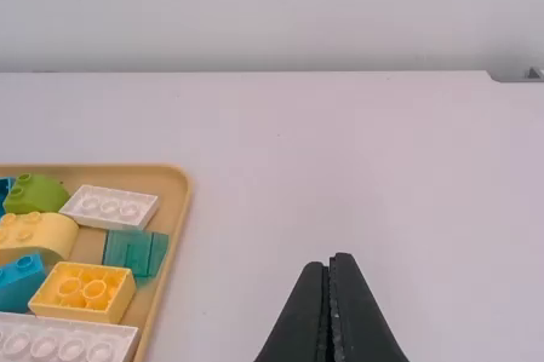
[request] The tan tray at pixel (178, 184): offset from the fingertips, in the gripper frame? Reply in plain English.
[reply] The fingertips will meet the tan tray at pixel (178, 184) after a gripper-frame move of 4.8 in left, 6.0 in down and 10.0 in forward.
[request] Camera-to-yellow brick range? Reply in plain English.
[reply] From the viewpoint of this photo, the yellow brick is 11.0 in away.
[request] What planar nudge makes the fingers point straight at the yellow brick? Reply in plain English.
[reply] The alignment correction needed for the yellow brick in the gripper frame is 5.7 in left and 5.7 in down.
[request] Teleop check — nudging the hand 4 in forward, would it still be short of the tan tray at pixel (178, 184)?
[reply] Yep
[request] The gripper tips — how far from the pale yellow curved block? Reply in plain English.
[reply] The straight-line distance between the gripper tips and the pale yellow curved block is 11.8 in.
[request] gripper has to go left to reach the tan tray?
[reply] Yep
